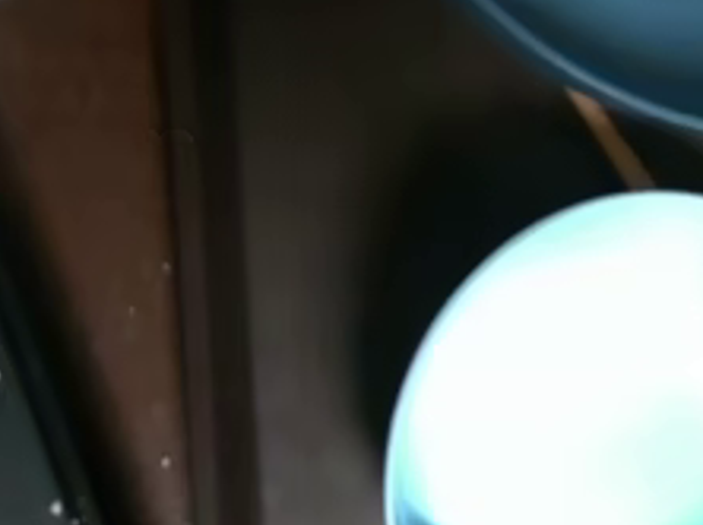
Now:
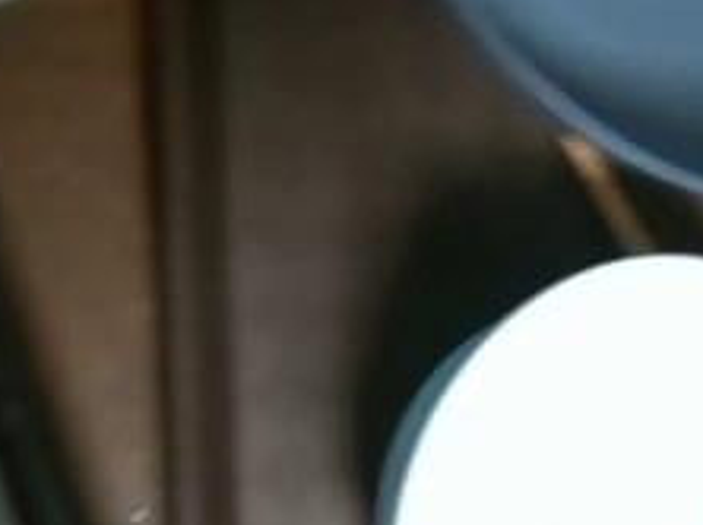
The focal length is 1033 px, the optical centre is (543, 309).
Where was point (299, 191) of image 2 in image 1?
[307, 153]
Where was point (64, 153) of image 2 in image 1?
[86, 124]
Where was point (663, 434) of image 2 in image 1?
[679, 384]
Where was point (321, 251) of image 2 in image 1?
[330, 209]
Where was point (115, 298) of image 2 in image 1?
[136, 258]
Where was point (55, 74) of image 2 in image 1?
[75, 51]
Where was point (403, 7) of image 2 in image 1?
out of view
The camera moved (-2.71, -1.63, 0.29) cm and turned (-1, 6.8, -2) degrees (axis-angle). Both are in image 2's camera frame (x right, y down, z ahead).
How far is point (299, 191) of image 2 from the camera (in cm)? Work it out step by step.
Match in image 1: (307, 153)
Lens distortion: small
Corrected for the turn = (307, 153) rotated by (1, -6.8, 2) degrees = (179, 118)
Disparity in x = 179 − 299 = -120 px
Pixels from centre = 179 − 543 = -364 px
Depth = (focal length × move right − pixels from centre × move ahead) / disparity = (1033 × (-2.71) − (-364) × 0.29) / (-120) = (-2799.43 − (-105.56)) / (-120) = -2693.87 / (-120) = 22.4 cm
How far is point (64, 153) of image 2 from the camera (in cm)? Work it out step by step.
Match in image 1: (86, 124)
Lens distortion: small
Corrected for the turn = (86, 124) rotated by (1, -6.8, 2) degrees = (-64, 74)
Disparity in x = -64 − 64 = -128 px
Pixels from centre = -64 − 543 = -607 px
Depth = (focal length × move right − pixels from centre × move ahead) / disparity = (1033 × (-2.71) − (-607) × 0.29) / (-128) = (-2799.43 − (-176.03)) / (-128) = -2623.4 / (-128) = 20.5 cm
